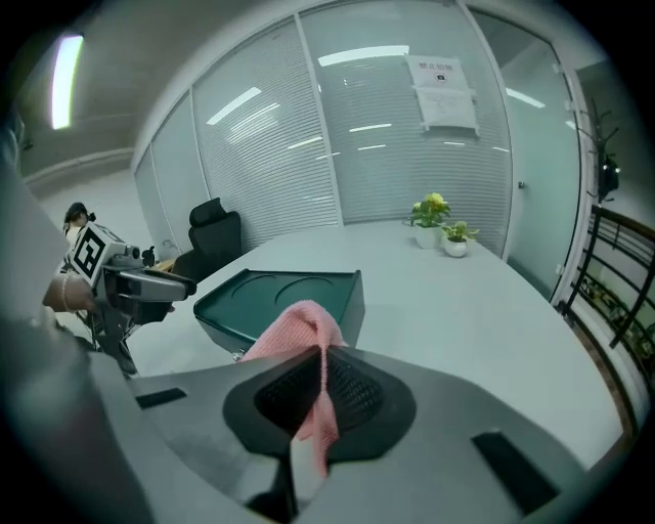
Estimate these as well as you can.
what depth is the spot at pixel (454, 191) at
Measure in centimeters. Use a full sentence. The spot at pixel (454, 191) has a depth from the camera of 65.4 cm.
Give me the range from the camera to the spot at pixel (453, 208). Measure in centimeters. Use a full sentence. The distance from the camera to the spot at pixel (453, 208) is 69.3 cm.
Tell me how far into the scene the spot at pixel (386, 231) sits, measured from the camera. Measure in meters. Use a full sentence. The camera sees the spot at pixel (386, 231) at a depth of 0.640 m.
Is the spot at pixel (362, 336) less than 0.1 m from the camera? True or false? False.
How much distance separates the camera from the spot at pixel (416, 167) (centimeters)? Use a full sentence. The z-distance from the camera to the spot at pixel (416, 167) is 66.7 cm.
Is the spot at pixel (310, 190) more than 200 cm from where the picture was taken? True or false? False.
